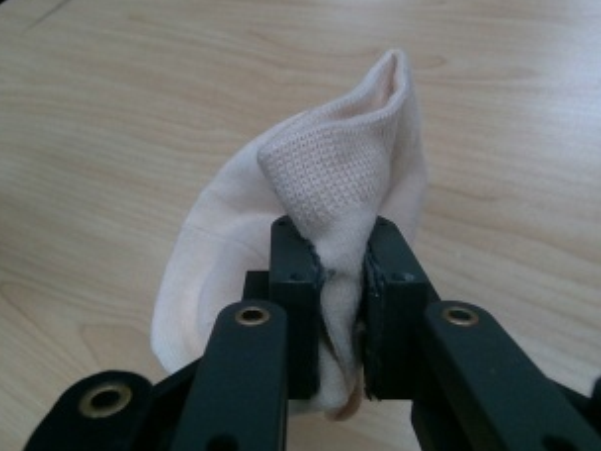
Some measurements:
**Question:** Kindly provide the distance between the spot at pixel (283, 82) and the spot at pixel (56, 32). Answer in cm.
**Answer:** 22.3

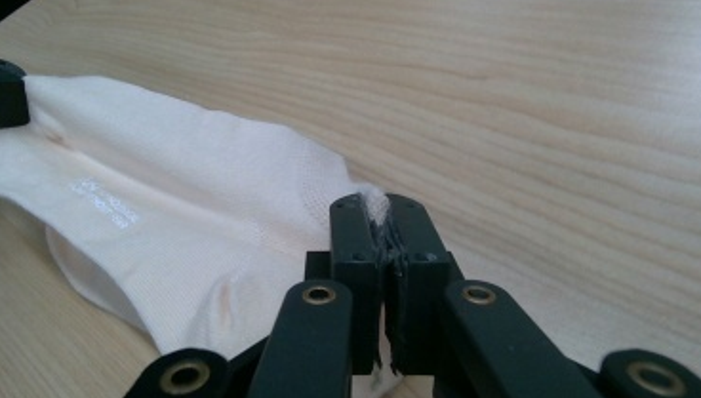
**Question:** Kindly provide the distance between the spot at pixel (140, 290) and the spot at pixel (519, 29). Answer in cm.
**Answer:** 20.1

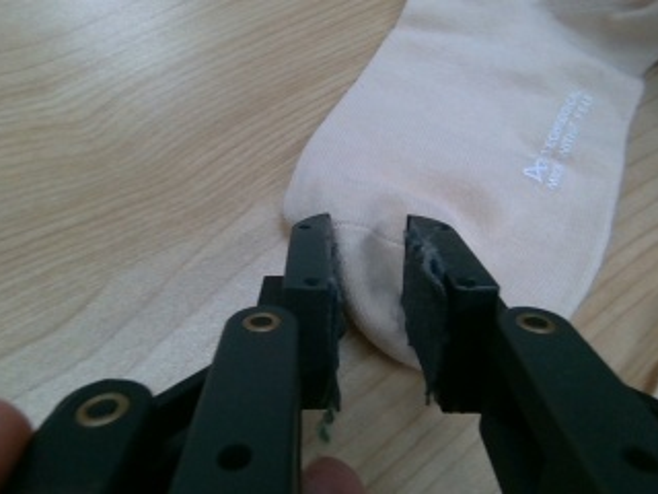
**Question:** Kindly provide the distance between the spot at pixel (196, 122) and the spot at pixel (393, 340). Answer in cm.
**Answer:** 8.2

